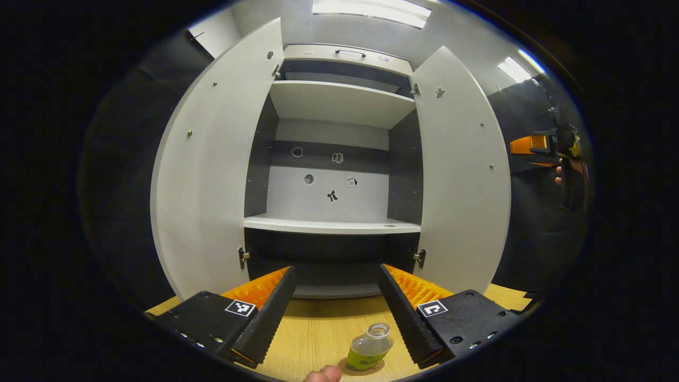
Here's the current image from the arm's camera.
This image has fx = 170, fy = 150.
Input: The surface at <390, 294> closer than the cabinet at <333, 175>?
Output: Yes.
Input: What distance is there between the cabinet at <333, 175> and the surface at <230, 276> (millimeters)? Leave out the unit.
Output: 507
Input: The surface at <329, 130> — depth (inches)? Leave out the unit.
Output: 24.5
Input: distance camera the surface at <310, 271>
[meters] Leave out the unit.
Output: 0.494
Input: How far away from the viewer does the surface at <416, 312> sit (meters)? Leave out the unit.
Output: 0.065
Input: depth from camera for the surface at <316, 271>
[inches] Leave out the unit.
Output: 19.7
